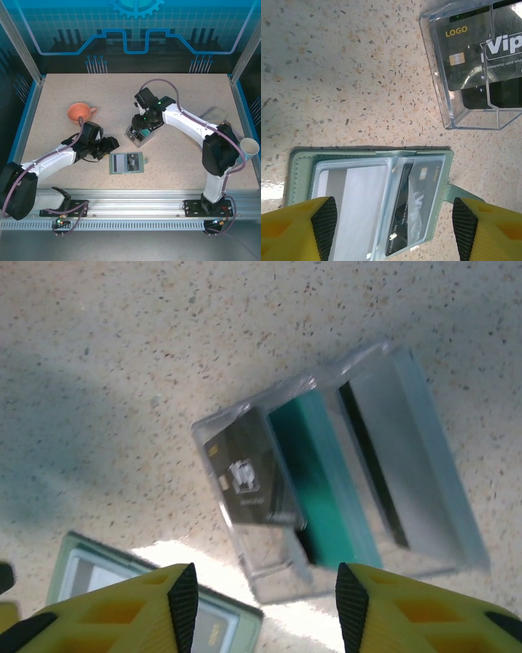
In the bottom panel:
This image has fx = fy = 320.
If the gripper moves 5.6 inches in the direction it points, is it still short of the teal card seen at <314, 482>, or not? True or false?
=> False
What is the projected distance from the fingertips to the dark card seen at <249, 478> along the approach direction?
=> Something like 0.070 metres.
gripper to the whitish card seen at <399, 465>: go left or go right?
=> right
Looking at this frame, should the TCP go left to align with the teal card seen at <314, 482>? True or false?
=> False
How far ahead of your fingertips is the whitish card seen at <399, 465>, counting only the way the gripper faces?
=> About 0.051 metres.
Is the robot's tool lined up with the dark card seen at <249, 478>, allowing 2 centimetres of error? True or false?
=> True
